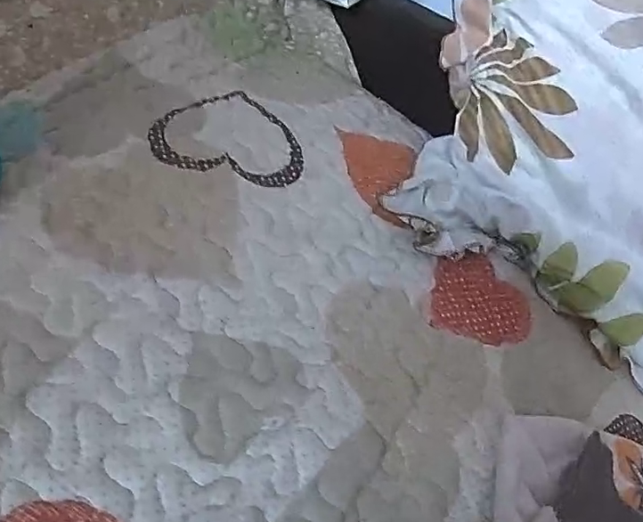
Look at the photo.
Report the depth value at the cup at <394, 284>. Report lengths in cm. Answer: Not visible
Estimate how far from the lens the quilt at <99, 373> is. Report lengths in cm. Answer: 21.2 centimeters
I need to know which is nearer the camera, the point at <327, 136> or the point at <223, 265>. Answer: The point at <223, 265>
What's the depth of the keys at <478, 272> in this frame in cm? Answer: No keys in view
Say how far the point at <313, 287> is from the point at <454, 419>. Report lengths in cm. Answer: 10.2 centimeters
